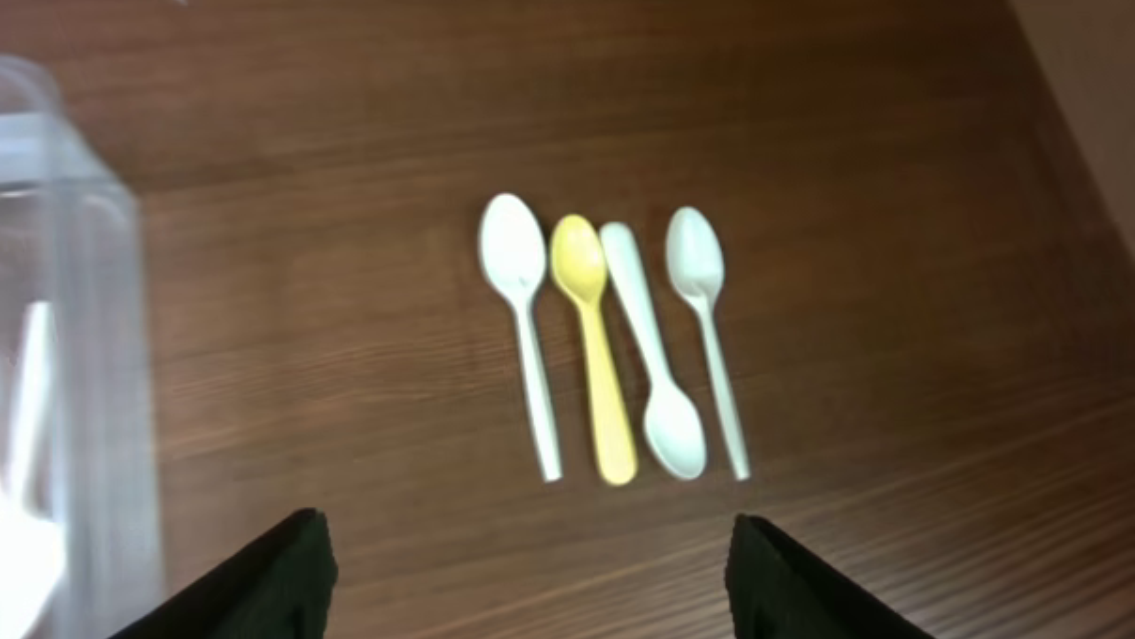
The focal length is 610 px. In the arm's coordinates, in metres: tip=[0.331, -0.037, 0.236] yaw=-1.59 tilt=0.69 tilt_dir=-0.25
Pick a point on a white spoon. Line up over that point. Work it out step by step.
White spoon: pixel (694, 250)
Where the gripper would land: (445, 485)
Gap right in the picture: about 0.143 m
Gap up in the picture: about 0.139 m
Picture right, in the arm's axes = (cos(yaw), sin(yaw)) = (cos(-1.59), sin(-1.59)) = (-0.019, -1.000)
Picture up, in the arm's axes = (-sin(yaw), cos(yaw)) = (1.000, -0.019)
Move = gap right * picture right + gap up * picture up = 0.143 * (-0.019, -1.000) + 0.139 * (1.000, -0.019) = (0.136, -0.146) m
New position = tip + move = (0.331, -0.037) + (0.136, -0.146) = (0.467, -0.183) m
Distance to move = sqrt(0.136^2 + (-0.146)^2) = 0.200 m
Lined up before the move (within 0.02 m)? 0.200 >= 0.02, so no
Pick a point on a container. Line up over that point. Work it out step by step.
Container: pixel (42, 433)
Where the gripper would land: (445, 485)
Gap right in the picture: about -0.204 m
Gap up in the picture: about 0.023 m
Picture right, in the arm's axes = (cos(yaw), sin(yaw)) = (cos(-1.59), sin(-1.59)) = (-0.019, -1.000)
Picture up, in the arm's axes = (-sin(yaw), cos(yaw)) = (1.000, -0.019)
Move = gap right * picture right + gap up * picture up = -0.204 * (-0.019, -1.000) + 0.023 * (1.000, -0.019) = (0.027, 0.204) m
New position = tip + move = (0.331, -0.037) + (0.027, 0.204) = (0.358, 0.167) m
Distance to move = sqrt(0.027^2 + 0.204^2) = 0.206 m
Lined up before the move (within 0.02 m)? 0.206 >= 0.02, so no
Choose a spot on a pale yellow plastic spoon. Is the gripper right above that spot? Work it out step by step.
Pale yellow plastic spoon: pixel (577, 254)
Where the gripper would land: (445, 485)
Gap right in the picture: about 0.072 m
Gap up in the picture: about 0.134 m
Picture right, in the arm's axes = (cos(yaw), sin(yaw)) = (cos(-1.59), sin(-1.59)) = (-0.019, -1.000)
Picture up, in the arm's axes = (-sin(yaw), cos(yaw)) = (1.000, -0.019)
Move = gap right * picture right + gap up * picture up = 0.072 * (-0.019, -1.000) + 0.134 * (1.000, -0.019) = (0.133, -0.075) m
New position = tip + move = (0.331, -0.037) + (0.133, -0.075) = (0.464, -0.112) m
Distance to move = sqrt(0.133^2 + (-0.075)^2) = 0.153 m
Lined up (within 0.02 m)? 0.153 >= 0.02, so no
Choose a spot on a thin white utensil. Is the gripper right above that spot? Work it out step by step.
Thin white utensil: pixel (669, 421)
Where the gripper would land: (445, 485)
Gap right in the picture: about 0.127 m
Gap up in the picture: about 0.036 m
Picture right, in the arm's axes = (cos(yaw), sin(yaw)) = (cos(-1.59), sin(-1.59)) = (-0.019, -1.000)
Picture up, in the arm's axes = (-sin(yaw), cos(yaw)) = (1.000, -0.019)
Move = gap right * picture right + gap up * picture up = 0.127 * (-0.019, -1.000) + 0.036 * (1.000, -0.019) = (0.034, -0.128) m
New position = tip + move = (0.331, -0.037) + (0.034, -0.128) = (0.365, -0.165) m
Distance to move = sqrt(0.034^2 + (-0.128)^2) = 0.132 m
Lined up (within 0.02 m)? 0.132 >= 0.02, so no
